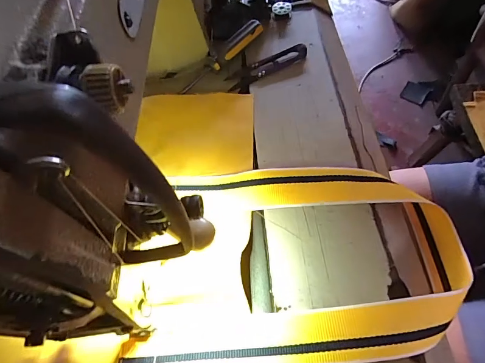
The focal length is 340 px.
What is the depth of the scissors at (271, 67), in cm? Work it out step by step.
Edge pixels: (228, 90), (304, 44)
Real size parallel to the image plane ≈ 10.3 cm
Size in the image = √((304 − 228)² + (90 − 44)²) = 89 px
Distance = focal length × real size ÷ size in the image = 340 × 10.3 ÷ 89 = 39.3 cm
